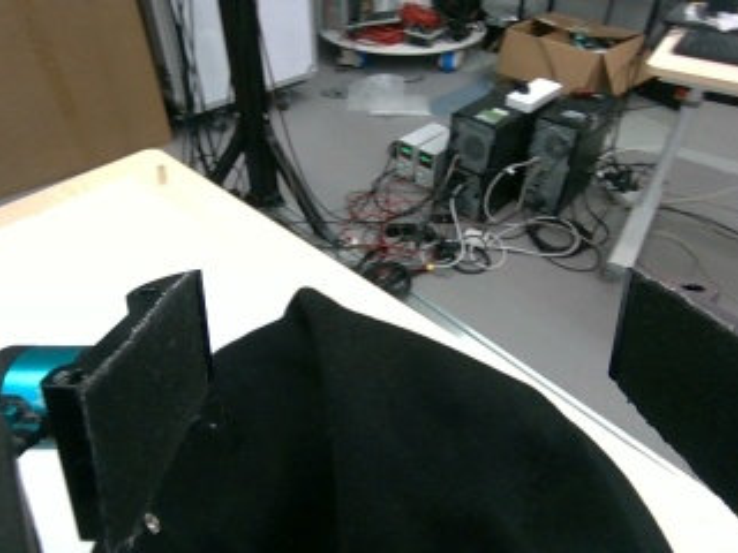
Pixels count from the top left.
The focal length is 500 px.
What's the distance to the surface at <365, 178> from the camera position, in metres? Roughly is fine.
Approx. 2.0 m.
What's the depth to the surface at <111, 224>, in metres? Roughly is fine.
Approx. 0.7 m.
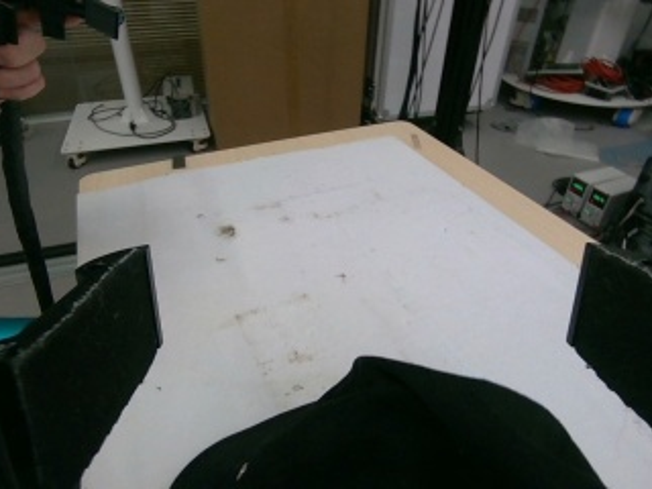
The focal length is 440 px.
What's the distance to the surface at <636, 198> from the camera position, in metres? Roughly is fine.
Approx. 1.5 m.
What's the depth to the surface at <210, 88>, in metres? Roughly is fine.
Approx. 2.0 m.
